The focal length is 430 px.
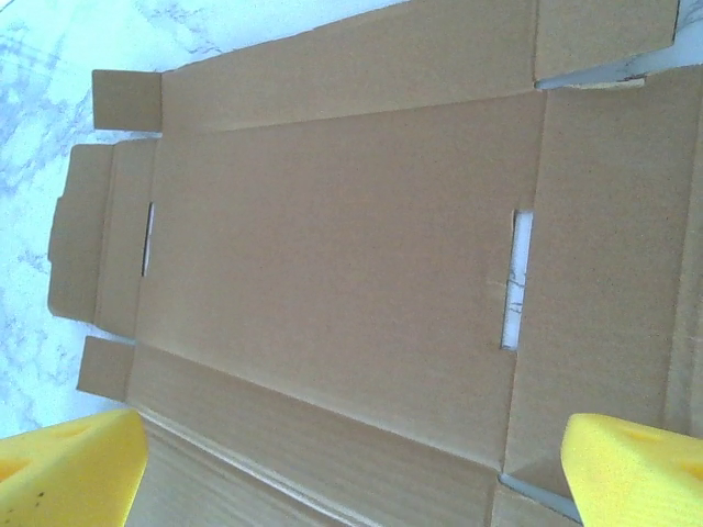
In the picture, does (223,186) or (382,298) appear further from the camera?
(223,186)

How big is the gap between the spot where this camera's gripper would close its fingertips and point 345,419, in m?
0.135

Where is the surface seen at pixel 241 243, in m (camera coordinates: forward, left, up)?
(0.273, 0.070, 0.015)

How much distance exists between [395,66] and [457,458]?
0.189 meters

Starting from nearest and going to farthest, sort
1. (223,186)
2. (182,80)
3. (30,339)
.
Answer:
(223,186)
(182,80)
(30,339)

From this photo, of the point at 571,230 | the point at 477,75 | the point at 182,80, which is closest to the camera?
the point at 571,230

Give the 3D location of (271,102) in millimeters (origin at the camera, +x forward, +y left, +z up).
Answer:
(266, 49, 102)

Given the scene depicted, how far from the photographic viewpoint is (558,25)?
0.175m

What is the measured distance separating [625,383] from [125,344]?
0.336 m

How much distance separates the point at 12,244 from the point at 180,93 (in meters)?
0.328

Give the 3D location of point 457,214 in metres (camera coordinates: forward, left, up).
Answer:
(0.195, -0.048, 0.024)

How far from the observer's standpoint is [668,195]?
151mm

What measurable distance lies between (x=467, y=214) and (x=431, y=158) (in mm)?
33

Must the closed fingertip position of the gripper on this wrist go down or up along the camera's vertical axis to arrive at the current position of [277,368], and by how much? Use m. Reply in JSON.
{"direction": "down", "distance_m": 0.022}

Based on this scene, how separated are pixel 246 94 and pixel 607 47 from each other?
0.205 meters

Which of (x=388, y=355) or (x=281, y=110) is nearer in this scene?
(x=388, y=355)

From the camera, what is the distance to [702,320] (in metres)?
0.144

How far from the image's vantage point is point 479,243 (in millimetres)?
188

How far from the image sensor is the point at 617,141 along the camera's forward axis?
0.528ft

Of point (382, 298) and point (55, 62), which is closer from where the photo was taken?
point (382, 298)

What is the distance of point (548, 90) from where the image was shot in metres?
0.176

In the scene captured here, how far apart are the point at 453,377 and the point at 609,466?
114mm

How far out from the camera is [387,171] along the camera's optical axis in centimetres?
21.7

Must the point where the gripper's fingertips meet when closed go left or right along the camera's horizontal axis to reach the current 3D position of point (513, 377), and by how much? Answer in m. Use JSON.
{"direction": "right", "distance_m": 0.066}

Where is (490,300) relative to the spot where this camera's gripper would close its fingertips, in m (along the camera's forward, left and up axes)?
(0.091, -0.059, 0.022)

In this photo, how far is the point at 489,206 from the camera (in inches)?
7.35

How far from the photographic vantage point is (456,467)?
18.7 cm
